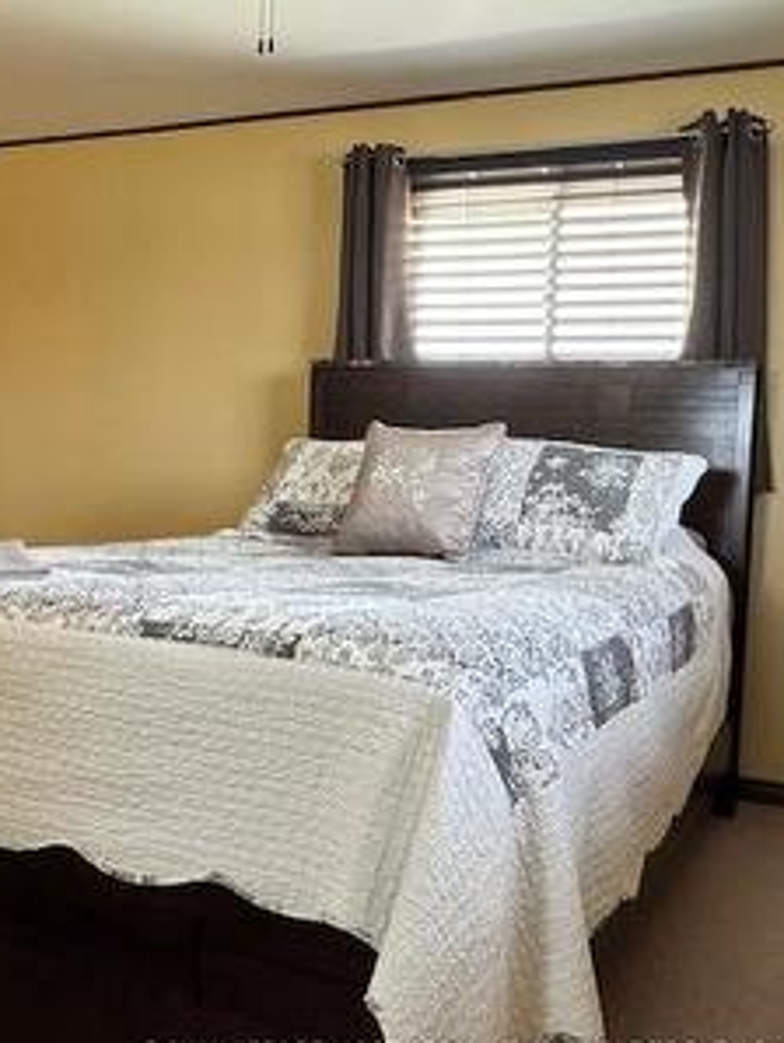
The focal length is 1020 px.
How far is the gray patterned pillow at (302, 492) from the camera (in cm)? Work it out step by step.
Opposite edges: (240, 527), (363, 442)
Physical size ≈ 45.3 cm
Size in the image = sqrt((363 - 240)^2 + (527 - 442)^2) = 150 px
Depth = focal length * physical size / size in the image = 1020 * 45.3 / 150 = 308.0 cm
